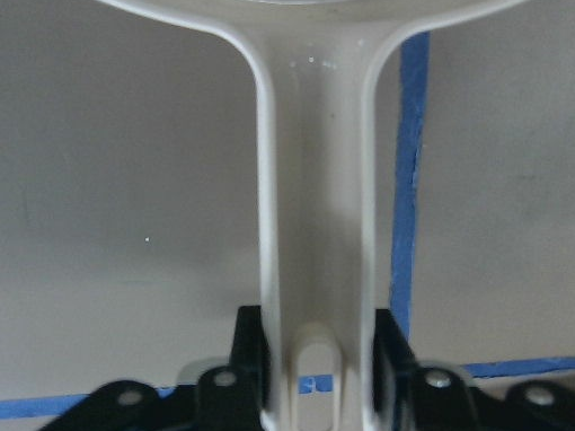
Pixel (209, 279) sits 209 mm from the camera.
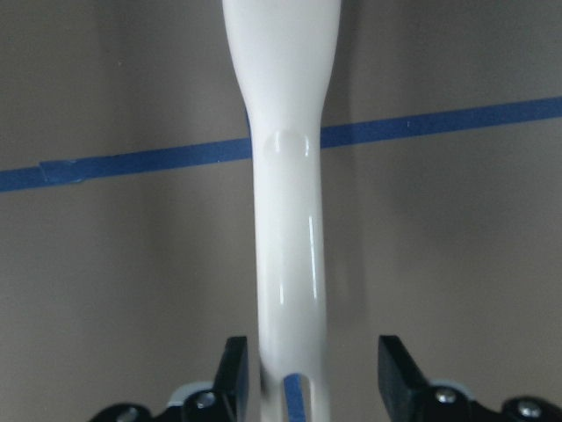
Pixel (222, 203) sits 200 mm from the camera.
